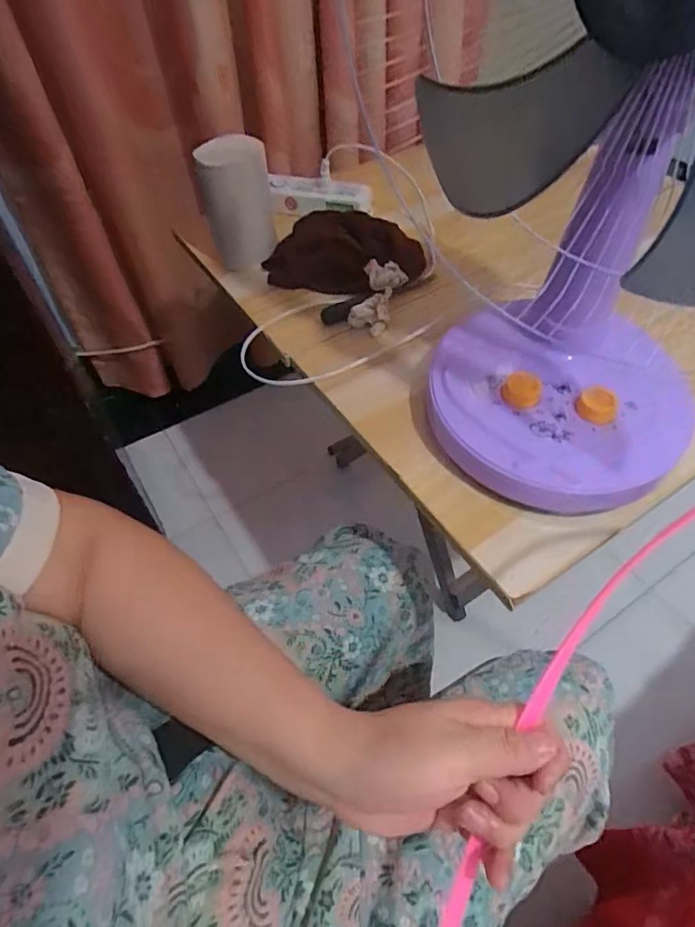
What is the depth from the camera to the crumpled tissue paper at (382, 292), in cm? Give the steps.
Opposite edges: (397, 264), (371, 335)
Real span across the line of sight ≈ 8.7 cm
Span in the image = √((397 − 371)² + (335 − 264)²) = 76 px
Focal length ≈ 520 px
Depth = focal length × real span / span in the image = 520 × 8.7 / 76 = 59.5 cm
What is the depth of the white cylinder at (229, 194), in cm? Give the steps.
Opposite edges: (225, 135), (250, 270)
Real span across the line of sight ≈ 16.8 cm
Span in the image = √((250 − 225)² + (270 − 135)²) = 137 px
Depth = focal length × real span / span in the image = 520 × 16.8 / 137 = 63.8 cm
